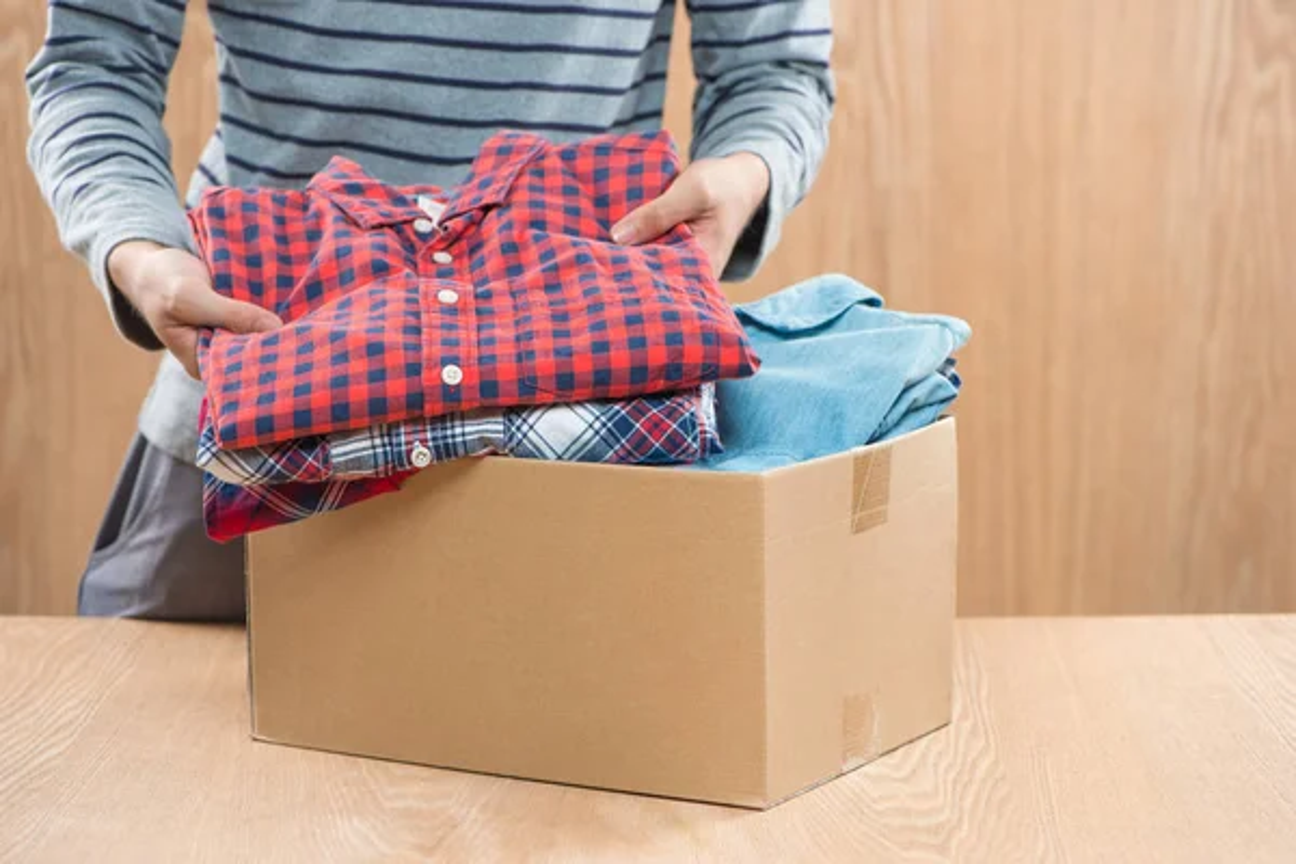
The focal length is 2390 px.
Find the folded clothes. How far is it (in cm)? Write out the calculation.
Location: (459, 292)
Edge pixels: (204, 331), (709, 266)
Size in the image = √((709 − 204)² + (331 − 266)²) = 509 px
Physical size ≈ 29.5 cm
Depth = focal length × physical size / size in the image = 2390 × 29.5 / 509 = 138.5 cm
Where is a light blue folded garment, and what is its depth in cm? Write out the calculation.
Location: (832, 374)
Edge pixels: (696, 465), (966, 325)
Size in the image = √((966 − 696)² + (465 − 325)²) = 304 px
Physical size ≈ 18.3 cm
Depth = focal length × physical size / size in the image = 2390 × 18.3 / 304 = 143.9 cm
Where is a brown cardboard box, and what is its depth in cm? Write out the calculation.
Location: (618, 621)
Edge pixels: (255, 640), (949, 608)
Size in the image = √((949 − 255)² + (640 − 608)²) = 695 px
Physical size ≈ 40.3 cm
Depth = focal length × physical size / size in the image = 2390 × 40.3 / 695 = 138.6 cm
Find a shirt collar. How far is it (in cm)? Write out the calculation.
Location: (405, 197)
Edge pixels: (312, 191), (543, 145)
Size in the image = √((543 − 312)² + (191 − 145)²) = 236 px
Physical size ≈ 14.5 cm
Depth = focal length × physical size / size in the image = 2390 × 14.5 / 236 = 146.8 cm
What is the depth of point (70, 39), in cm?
166.3
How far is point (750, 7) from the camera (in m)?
1.773
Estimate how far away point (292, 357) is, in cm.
134.0
